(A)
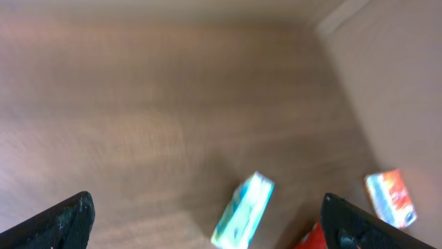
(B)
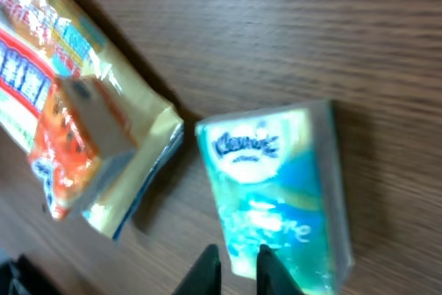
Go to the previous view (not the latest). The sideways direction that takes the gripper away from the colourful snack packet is left.
